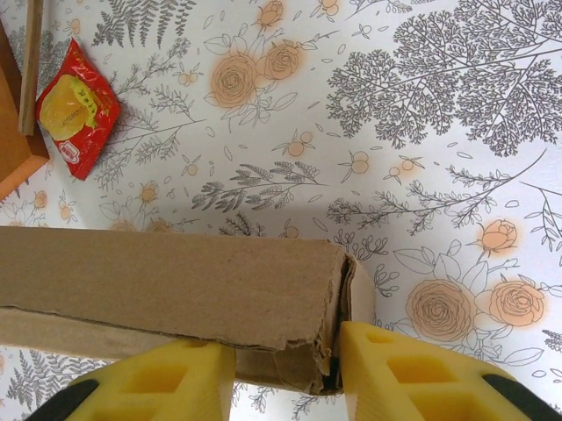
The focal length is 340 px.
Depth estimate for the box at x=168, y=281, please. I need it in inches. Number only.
3.8
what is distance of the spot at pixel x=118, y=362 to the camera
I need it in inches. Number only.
2.8
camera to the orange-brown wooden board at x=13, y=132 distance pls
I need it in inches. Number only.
13.1
